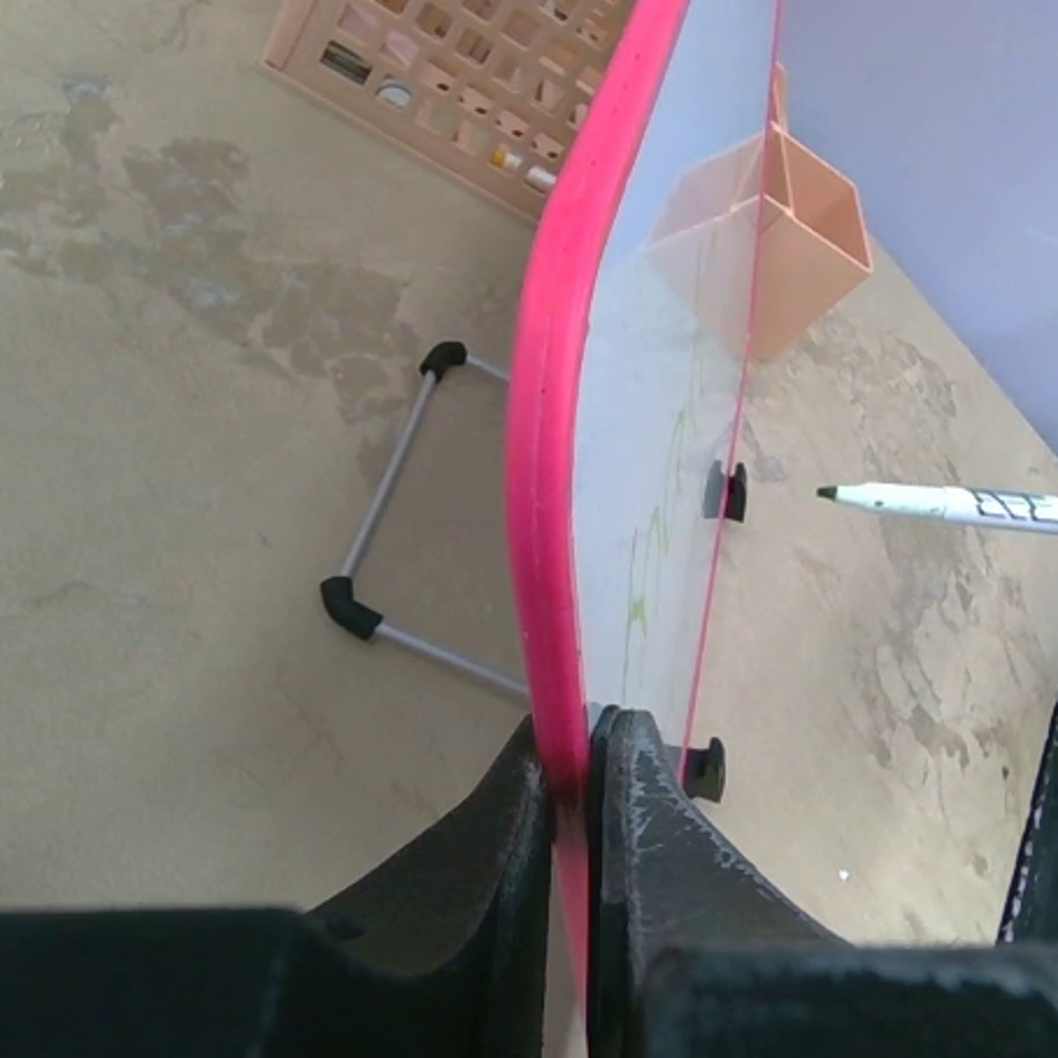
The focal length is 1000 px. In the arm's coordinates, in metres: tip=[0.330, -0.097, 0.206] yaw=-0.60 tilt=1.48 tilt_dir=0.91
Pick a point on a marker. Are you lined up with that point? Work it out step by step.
Marker: at (956, 505)
Where the gripper would land if lowered vertically: (219, 996)
Offset right in the picture ≈ 0.114 m
Offset up in the picture ≈ 0.104 m
Picture right, in the arm's axes = (cos(yaw), sin(yaw)) = (cos(-0.60), sin(-0.60)) = (0.825, -0.565)
Picture up, in the arm's axes = (-sin(yaw), cos(yaw)) = (0.565, 0.825)
Move = offset right × picture right + offset up × picture up = 0.114 × (0.825, -0.565) + 0.104 × (0.565, 0.825) = (0.153, 0.021) m
New position = tip + move = (0.330, -0.097) + (0.153, 0.021) = (0.483, -0.076) m
Length of the move = √(0.153² + 0.021²) = 0.154 m
Lined up (within 0.02 m)? 0.154 ≥ 0.02, so no
